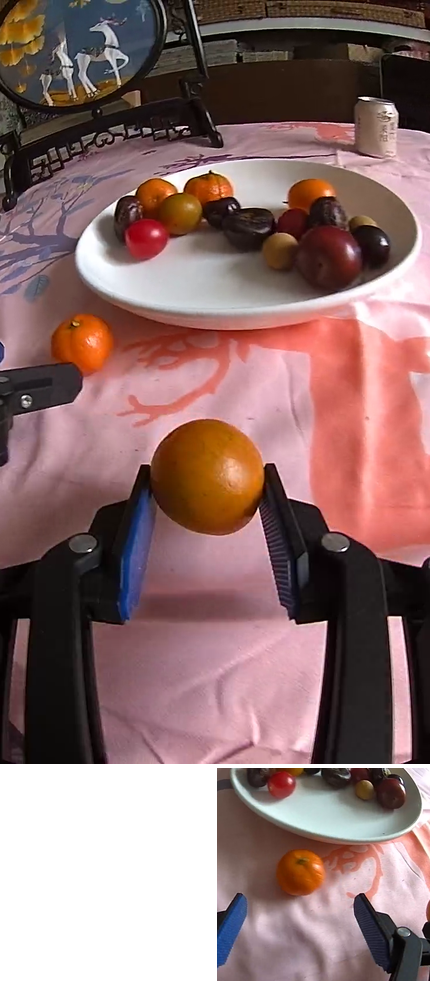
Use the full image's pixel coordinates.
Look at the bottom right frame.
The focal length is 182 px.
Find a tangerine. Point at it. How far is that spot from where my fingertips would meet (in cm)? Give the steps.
Where the fingertips would meet: at (299, 895), depth ≈ 13.1 cm
Tangerine: at (300, 872), depth ≈ 13.4 cm
Ahead = object depth - fingertip depth = 13.4 - 13.1 = 0.3 cm
Right of the fingertips ≈ 0.1 cm
Down from the fingertips ≈ -1.6 cm
Distance = √(ahead² + right² + down²) = √(0.3² + 0.1² + (-1.6)²) = 1.6 cm
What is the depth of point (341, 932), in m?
0.133
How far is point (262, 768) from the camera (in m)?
0.187
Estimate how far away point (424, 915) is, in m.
0.143
